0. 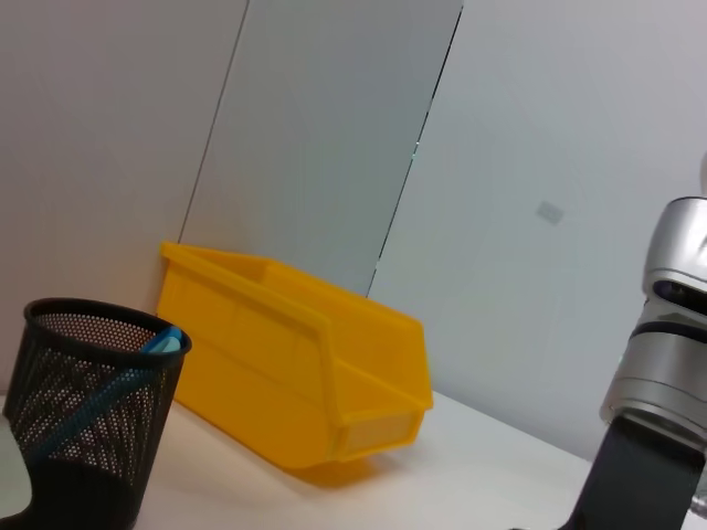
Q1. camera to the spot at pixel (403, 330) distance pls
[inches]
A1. 22.1

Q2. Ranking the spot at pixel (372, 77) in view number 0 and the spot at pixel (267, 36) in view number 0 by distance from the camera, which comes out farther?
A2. spot at pixel (372, 77) in view number 0

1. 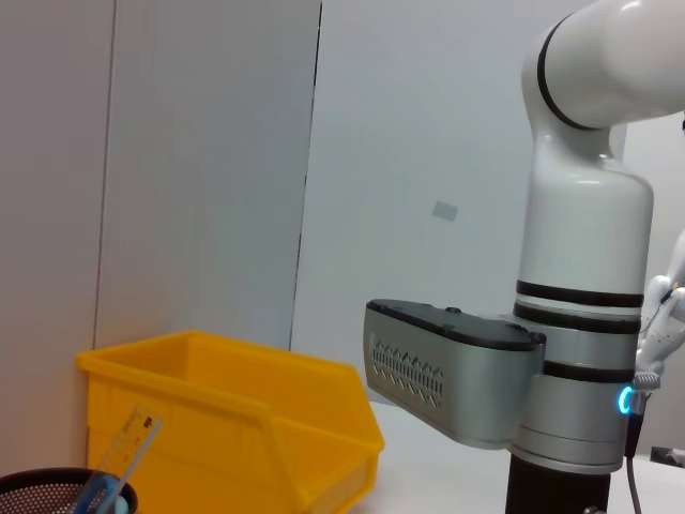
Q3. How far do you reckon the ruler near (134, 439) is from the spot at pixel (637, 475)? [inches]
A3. 22.5

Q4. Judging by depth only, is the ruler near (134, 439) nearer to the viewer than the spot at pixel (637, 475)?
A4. yes

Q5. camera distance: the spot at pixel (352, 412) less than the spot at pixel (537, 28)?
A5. yes

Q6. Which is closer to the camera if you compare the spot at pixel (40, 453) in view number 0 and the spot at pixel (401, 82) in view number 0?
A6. spot at pixel (40, 453) in view number 0

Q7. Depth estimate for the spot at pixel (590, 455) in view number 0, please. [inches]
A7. 31.6

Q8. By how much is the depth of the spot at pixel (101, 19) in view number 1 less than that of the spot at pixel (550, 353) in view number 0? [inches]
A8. 12.7

